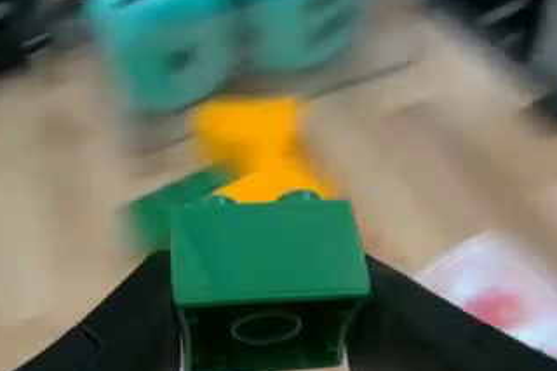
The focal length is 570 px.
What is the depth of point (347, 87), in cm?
39.9
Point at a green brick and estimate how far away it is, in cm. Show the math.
Position in the image: (267, 284)
Opposite edges: (171, 288), (367, 275)
Apparent size = √((367 - 171)² + (288 - 275)²) = 196 px
Physical size ≈ 3.1 cm
Distance = focal length × physical size / apparent size = 570 × 3.1 / 196 = 9.0 cm
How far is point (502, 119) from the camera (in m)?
0.344
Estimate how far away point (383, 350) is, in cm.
8.3
